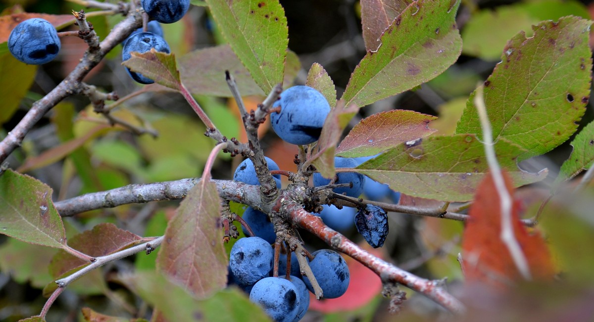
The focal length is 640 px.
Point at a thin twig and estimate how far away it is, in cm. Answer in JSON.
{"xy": [500, 189], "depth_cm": 10.3}
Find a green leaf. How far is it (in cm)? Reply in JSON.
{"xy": [443, 166], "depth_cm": 14.3}
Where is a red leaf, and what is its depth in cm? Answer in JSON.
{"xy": [492, 246], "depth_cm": 10.5}
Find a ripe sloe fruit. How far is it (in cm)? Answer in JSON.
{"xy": [300, 115], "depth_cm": 13.9}
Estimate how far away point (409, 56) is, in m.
0.161
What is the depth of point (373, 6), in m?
0.174
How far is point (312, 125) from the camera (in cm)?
13.9
